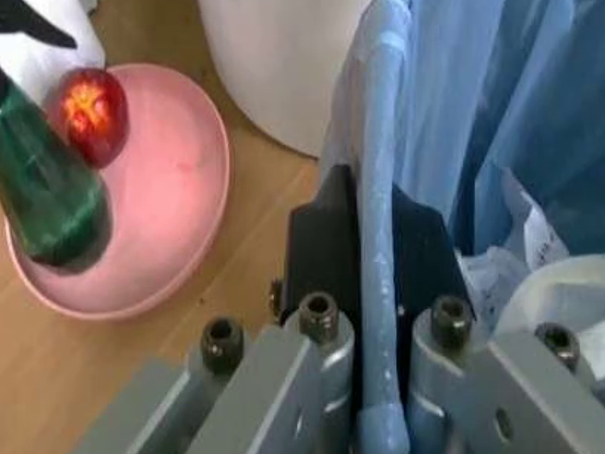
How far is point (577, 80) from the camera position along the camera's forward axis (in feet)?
0.678

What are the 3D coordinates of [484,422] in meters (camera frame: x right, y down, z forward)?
(0.030, 0.024, 0.079)

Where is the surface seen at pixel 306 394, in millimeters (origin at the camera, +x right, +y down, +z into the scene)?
(1, 21, 83)

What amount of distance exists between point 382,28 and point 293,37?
291 mm

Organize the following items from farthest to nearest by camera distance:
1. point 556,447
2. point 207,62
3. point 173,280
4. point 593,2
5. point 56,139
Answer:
point 207,62 → point 173,280 → point 56,139 → point 593,2 → point 556,447

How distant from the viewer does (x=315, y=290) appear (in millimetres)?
99

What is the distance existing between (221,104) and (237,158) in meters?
0.055

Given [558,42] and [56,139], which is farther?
[56,139]

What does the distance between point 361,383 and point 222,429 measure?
32mm

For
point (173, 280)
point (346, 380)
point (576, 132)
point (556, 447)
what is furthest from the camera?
point (173, 280)

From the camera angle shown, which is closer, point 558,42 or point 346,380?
point 346,380

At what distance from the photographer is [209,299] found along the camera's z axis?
445 mm

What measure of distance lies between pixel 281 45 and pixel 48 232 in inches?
8.99

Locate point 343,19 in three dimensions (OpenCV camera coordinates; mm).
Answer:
(32, -118, 357)

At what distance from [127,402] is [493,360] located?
5.8 centimetres

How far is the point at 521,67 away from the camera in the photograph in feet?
0.681

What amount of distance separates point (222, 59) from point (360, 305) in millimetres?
417

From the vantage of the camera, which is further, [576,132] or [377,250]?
[576,132]

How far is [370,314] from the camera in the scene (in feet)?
0.304

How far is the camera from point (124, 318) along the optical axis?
44.1 cm

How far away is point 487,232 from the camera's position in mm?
244

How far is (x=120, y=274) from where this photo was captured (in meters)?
0.443

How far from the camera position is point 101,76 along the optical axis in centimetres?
43.7
